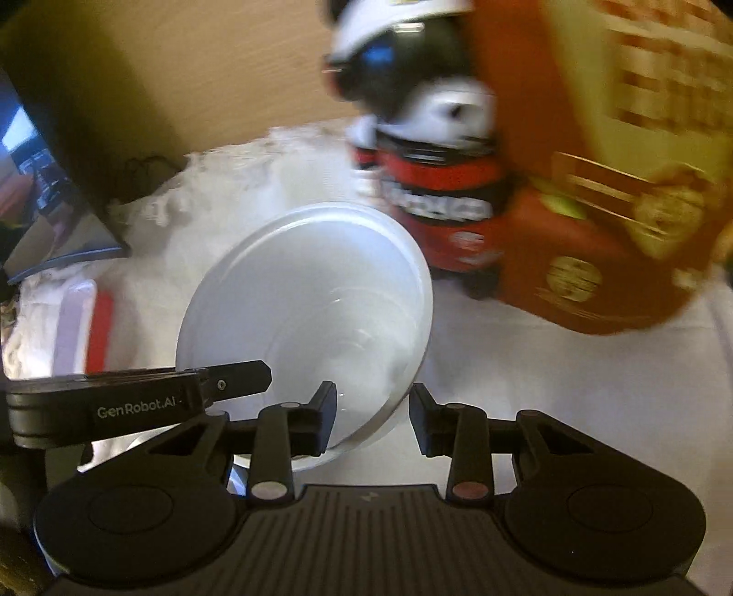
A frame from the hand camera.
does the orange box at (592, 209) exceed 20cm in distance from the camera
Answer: no
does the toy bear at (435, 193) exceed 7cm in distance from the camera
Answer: yes
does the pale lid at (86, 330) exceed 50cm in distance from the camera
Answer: no
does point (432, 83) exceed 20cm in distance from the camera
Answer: no
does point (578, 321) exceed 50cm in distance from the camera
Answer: no
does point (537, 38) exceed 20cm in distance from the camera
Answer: no
